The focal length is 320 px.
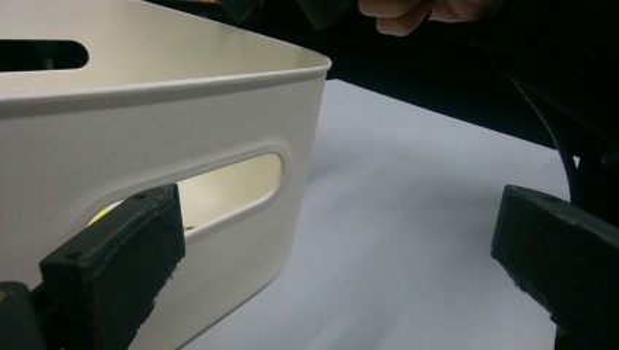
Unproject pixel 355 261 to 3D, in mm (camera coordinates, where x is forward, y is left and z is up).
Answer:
(254, -37, -69)

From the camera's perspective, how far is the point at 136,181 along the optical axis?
10.7 cm

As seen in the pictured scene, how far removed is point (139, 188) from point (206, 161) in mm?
27

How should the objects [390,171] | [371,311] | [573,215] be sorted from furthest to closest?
1. [390,171]
2. [371,311]
3. [573,215]

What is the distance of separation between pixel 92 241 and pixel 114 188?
0.06 meters

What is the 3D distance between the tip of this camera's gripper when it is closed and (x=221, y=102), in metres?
0.06

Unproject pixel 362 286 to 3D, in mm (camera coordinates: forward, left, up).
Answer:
(232, -39, -82)

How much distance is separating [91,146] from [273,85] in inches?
2.84

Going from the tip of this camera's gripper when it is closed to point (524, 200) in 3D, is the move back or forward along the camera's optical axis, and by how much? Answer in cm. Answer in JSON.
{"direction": "back", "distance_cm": 3.1}

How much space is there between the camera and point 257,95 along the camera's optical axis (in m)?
0.13

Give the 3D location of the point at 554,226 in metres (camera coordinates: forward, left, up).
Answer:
(0.075, -0.058, -0.012)

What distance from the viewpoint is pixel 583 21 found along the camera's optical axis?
8.16 inches

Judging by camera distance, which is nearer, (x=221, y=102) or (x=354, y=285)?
(x=221, y=102)

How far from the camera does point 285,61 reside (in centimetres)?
19.6

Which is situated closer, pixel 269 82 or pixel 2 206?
pixel 2 206

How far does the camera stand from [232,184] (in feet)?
0.88

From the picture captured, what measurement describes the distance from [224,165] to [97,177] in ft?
0.16

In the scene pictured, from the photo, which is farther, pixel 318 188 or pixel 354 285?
pixel 318 188

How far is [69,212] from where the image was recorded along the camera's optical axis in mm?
94

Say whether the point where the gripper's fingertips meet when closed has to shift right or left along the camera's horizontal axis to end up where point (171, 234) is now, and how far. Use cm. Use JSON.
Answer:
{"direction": "left", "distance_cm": 4.3}

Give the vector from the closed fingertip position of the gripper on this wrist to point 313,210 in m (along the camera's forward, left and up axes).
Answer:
(0.192, 0.006, -0.027)

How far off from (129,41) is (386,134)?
360 mm

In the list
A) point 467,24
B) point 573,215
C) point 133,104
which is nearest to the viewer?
point 573,215

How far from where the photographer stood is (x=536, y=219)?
79mm

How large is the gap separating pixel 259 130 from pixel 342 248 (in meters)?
0.15

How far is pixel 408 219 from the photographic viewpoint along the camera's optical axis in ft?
1.03

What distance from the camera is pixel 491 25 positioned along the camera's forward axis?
22.7cm
